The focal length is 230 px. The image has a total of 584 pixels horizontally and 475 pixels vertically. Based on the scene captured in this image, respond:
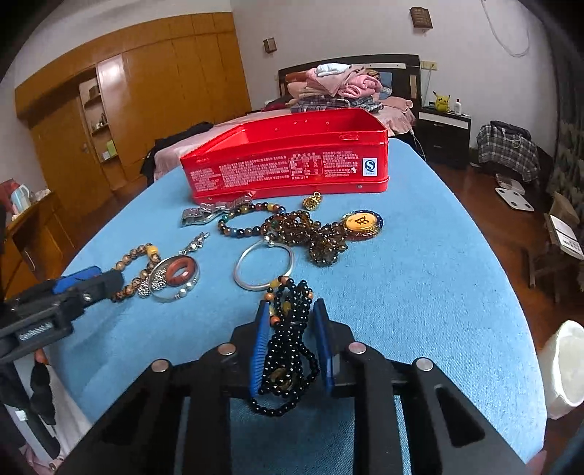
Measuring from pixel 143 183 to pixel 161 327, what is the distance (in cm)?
326.4

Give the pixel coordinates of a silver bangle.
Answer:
[265, 267]

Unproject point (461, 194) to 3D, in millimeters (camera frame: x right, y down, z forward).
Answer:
(1120, -364, 1141)

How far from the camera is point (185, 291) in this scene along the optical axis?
155 millimetres

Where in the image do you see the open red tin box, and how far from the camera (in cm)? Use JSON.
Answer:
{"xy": [288, 168], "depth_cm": 22.3}

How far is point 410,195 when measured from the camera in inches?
8.28

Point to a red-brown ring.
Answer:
[179, 272]

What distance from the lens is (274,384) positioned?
0.289 feet

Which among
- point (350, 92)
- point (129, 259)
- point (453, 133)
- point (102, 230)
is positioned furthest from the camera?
point (453, 133)

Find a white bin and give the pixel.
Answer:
[562, 369]

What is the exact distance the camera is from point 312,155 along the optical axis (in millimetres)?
209

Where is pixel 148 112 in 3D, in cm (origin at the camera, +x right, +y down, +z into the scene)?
(-194.8, -186.0, 216.2)

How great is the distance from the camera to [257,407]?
86 millimetres

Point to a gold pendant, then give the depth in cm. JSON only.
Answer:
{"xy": [361, 223], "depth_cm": 17.5}

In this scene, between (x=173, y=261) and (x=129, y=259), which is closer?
(x=173, y=261)

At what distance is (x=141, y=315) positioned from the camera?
142 millimetres

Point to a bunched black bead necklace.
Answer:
(288,351)

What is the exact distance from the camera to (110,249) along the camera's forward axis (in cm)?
24.1

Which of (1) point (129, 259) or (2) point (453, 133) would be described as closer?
(1) point (129, 259)

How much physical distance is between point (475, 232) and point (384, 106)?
6.284ft

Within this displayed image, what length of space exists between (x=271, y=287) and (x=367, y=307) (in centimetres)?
5.9

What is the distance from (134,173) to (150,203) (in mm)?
2981

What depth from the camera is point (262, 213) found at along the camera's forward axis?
0.23 metres
